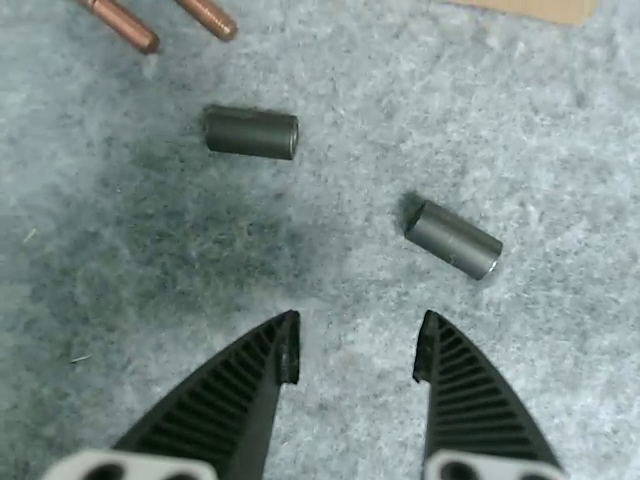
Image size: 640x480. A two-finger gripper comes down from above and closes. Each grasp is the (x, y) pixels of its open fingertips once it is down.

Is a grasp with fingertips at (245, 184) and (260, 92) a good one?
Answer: Yes

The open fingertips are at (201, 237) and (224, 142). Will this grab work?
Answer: No

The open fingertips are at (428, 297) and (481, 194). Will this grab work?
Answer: Yes

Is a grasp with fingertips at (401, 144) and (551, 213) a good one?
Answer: No

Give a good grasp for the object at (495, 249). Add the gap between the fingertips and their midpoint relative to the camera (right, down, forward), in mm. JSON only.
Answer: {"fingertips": [[426, 284], [472, 200]], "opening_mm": 40, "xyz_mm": [47, 0, 180]}

